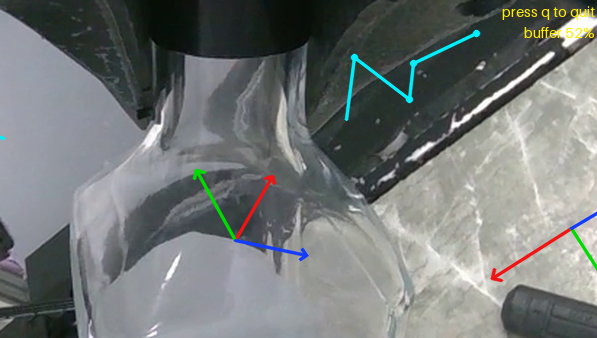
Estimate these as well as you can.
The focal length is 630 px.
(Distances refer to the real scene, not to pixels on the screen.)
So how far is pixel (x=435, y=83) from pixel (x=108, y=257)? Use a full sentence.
The actual distance between pixel (x=435, y=83) and pixel (x=108, y=257) is close to 242 millimetres.
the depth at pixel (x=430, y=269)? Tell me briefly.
From the lens, pixel (x=430, y=269) is about 284 millimetres away.
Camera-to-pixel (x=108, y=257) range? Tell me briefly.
Along the camera's viewing axis, pixel (x=108, y=257) is 117 millimetres out.
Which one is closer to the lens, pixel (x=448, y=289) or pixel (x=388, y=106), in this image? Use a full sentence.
Of pixel (x=448, y=289) and pixel (x=388, y=106), nearest the camera position is pixel (x=448, y=289).
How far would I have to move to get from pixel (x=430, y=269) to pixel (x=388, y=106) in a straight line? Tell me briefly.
distance from pixel (x=430, y=269) to pixel (x=388, y=106) is roughly 91 millimetres
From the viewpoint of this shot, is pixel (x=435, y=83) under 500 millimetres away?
Yes.
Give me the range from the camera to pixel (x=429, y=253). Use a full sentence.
From the look of it, pixel (x=429, y=253) is 288 millimetres from the camera.
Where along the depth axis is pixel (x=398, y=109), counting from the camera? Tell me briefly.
Pixel (x=398, y=109) sits 330 millimetres from the camera.
